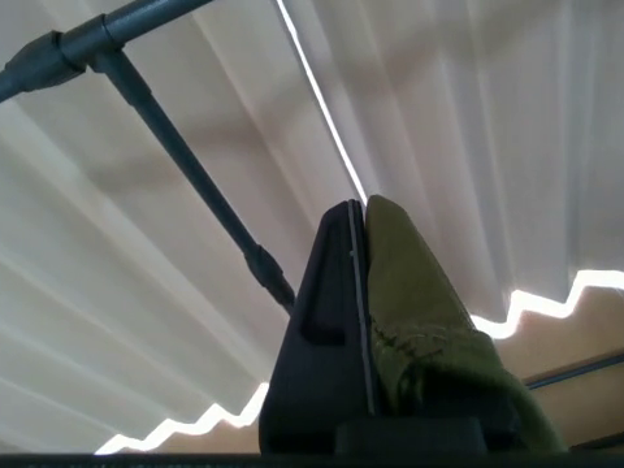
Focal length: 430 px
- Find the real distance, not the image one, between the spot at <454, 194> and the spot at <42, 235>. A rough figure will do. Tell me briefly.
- Just about 78 cm.
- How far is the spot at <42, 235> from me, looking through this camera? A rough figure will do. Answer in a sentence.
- It's roughly 81 cm from the lens.
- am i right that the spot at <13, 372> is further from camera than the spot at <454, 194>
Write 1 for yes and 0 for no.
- 1
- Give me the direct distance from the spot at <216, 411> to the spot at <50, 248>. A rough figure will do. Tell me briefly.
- Straight line: 77 cm.
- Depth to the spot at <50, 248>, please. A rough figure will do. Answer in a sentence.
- The camera is 83 cm from the spot at <50, 248>.
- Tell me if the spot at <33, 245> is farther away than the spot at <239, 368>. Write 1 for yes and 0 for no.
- 0
